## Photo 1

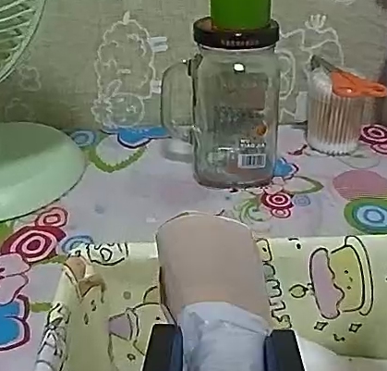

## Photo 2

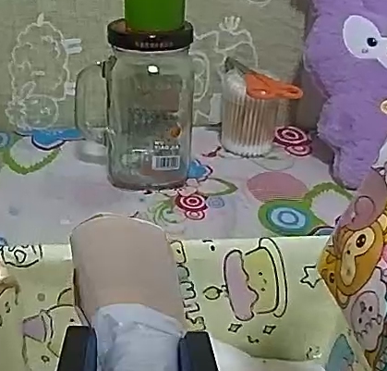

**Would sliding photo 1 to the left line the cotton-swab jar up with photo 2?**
Yes.

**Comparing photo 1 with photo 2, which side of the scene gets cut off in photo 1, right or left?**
Right.

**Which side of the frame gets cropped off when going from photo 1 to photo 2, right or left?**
Left.

